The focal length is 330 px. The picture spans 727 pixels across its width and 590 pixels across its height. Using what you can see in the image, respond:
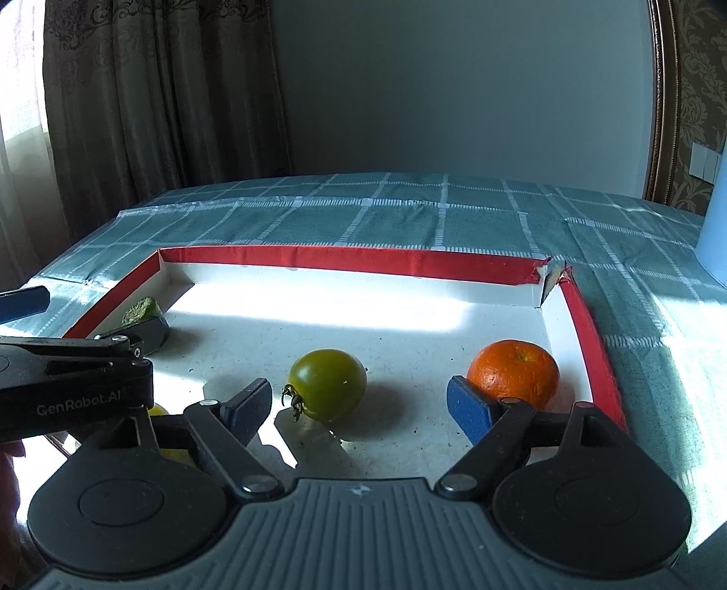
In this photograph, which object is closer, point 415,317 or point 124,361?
point 124,361

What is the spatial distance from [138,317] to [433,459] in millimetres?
193

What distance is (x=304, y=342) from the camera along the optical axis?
0.20 meters

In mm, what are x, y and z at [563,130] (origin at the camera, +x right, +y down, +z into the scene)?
(563, -476, 725)

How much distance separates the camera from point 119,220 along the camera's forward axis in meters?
0.49

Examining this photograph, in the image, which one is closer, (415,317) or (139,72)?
(415,317)

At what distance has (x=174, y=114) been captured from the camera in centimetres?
76.8

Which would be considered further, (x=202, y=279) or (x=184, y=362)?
(x=202, y=279)

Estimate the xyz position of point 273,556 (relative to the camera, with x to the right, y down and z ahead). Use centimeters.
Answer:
(-1.3, 3.8, 3.9)

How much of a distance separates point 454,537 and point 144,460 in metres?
0.06

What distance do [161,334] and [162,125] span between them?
83.0 centimetres

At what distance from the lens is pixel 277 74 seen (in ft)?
3.37

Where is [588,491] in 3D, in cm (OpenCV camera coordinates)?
(4.3, 3.5, 4.5)

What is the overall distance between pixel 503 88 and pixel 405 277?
2.856 feet

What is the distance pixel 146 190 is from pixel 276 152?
579 mm

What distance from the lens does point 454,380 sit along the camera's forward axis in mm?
127

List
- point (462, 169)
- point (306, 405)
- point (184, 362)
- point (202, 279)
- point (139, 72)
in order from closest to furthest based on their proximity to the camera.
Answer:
point (306, 405), point (184, 362), point (202, 279), point (139, 72), point (462, 169)

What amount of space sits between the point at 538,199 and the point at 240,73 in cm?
103.8

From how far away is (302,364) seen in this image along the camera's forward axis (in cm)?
14.9

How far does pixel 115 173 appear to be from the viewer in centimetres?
68.6

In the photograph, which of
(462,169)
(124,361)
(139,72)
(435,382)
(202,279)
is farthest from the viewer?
(462,169)

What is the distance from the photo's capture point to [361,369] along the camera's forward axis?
152 millimetres

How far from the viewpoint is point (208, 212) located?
43.2 centimetres
